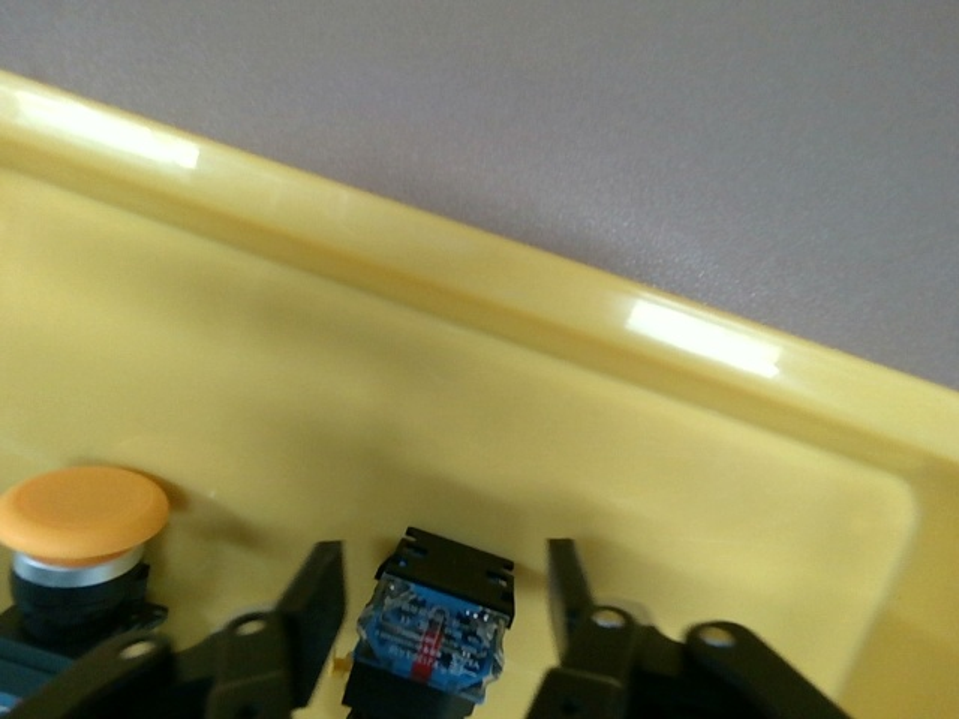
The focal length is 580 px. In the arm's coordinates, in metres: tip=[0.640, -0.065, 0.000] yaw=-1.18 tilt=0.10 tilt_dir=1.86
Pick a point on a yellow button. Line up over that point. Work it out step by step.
Yellow button: pixel (78, 516)
Spot straight below the gripper: (444, 572)
Error right in the image ≈ -0.091 m
Error up in the image ≈ 0.023 m
Image right, in the arm's axes = (cos(yaw), sin(yaw)) = (cos(-1.18), sin(-1.18)) = (0.381, -0.925)
Image up, in the arm's axes = (-sin(yaw), cos(yaw)) = (0.925, 0.381)
Move = error right · image right + error up · image up = -0.091 · (0.381, -0.925) + 0.023 · (0.925, 0.381) = (-0.013, 0.093) m
New position = tip + move = (0.640, -0.065) + (-0.013, 0.093) = (0.627, 0.028) m
Length of the move = √((-0.013)² + 0.093²) = 0.094 m
Lined up before the move (within 0.02 m)? 0.094 ≥ 0.02, so no
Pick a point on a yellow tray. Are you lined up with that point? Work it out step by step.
Yellow tray: pixel (334, 363)
Spot straight below the gripper: (444, 572)
Error right in the image ≈ -0.029 m
Error up in the image ≈ 0.060 m
Image right, in the arm's axes = (cos(yaw), sin(yaw)) = (cos(-1.18), sin(-1.18)) = (0.381, -0.925)
Image up, in the arm's axes = (-sin(yaw), cos(yaw)) = (0.925, 0.381)
Move = error right · image right + error up · image up = -0.029 · (0.381, -0.925) + 0.060 · (0.925, 0.381) = (0.044, 0.050) m
New position = tip + move = (0.640, -0.065) + (0.044, 0.050) = (0.684, -0.015) m
Length of the move = √(0.044² + 0.050²) = 0.067 m
Lined up (within 0.02 m)? 0.067 ≥ 0.02, so no
